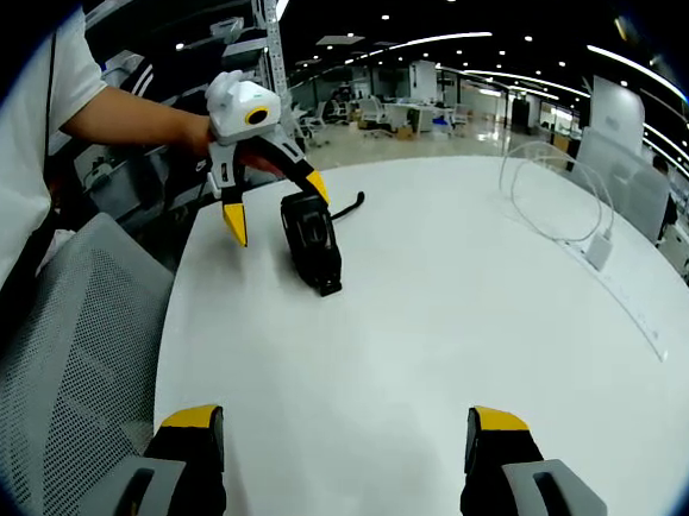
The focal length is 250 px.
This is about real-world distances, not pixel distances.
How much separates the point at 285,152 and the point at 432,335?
263 millimetres

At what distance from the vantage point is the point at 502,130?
410.3 cm

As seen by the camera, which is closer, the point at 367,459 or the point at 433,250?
the point at 367,459

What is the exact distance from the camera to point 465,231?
1.067 ft

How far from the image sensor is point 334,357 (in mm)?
196

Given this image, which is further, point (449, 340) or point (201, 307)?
point (201, 307)

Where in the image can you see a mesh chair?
(63, 362)

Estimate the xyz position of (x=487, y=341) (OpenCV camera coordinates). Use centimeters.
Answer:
(12.7, 7.1, 18.8)

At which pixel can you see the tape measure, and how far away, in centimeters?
[314,241], 24.5 centimeters

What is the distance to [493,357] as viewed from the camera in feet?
0.577

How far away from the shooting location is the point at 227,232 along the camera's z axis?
1.323 feet

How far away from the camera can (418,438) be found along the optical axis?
0.135 metres

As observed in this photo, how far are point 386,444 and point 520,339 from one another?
0.154 metres

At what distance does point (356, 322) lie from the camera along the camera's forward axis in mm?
223

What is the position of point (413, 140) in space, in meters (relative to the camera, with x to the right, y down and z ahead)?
(1.091, -1.909, 3.643)

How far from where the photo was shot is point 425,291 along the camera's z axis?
244mm

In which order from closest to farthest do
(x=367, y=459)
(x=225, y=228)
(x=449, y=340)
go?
(x=367, y=459) < (x=449, y=340) < (x=225, y=228)

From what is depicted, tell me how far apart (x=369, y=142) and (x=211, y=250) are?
3.820 meters

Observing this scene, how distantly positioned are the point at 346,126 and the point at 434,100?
78.74 inches
